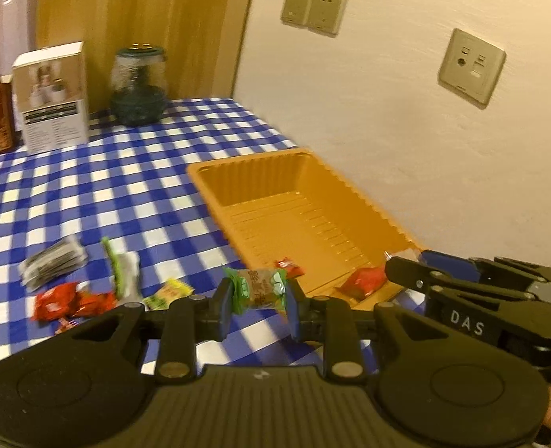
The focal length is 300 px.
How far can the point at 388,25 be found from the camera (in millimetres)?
373

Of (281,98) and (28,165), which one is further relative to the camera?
(281,98)

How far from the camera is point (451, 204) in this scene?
38.9 centimetres

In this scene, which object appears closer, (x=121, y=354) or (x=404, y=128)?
(x=121, y=354)

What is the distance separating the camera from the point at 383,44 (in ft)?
1.299

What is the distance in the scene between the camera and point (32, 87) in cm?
34.0

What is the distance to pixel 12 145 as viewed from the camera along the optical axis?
1.325 feet

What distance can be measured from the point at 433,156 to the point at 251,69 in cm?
51.2

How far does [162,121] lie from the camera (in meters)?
0.593

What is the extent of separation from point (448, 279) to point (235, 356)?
0.203m

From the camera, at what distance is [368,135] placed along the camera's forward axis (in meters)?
0.481

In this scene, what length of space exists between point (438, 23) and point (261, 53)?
447 millimetres

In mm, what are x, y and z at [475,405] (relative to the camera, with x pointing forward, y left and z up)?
(43, -42, -38)

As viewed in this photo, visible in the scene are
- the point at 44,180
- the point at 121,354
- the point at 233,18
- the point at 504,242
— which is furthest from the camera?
the point at 233,18

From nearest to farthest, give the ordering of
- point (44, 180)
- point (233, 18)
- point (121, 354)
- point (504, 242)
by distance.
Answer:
point (121, 354) < point (504, 242) < point (44, 180) < point (233, 18)

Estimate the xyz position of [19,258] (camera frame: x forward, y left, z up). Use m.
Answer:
(0.267, 0.320, -0.047)

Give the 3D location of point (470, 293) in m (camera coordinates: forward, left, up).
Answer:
(0.129, -0.103, -0.038)

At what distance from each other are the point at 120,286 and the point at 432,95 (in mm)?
472

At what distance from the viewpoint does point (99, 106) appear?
56.5 centimetres

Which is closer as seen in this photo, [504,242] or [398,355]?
[398,355]

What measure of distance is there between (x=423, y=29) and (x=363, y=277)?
0.369 meters

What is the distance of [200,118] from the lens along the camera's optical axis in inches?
25.07

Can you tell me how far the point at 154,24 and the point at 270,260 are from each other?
22.74 inches
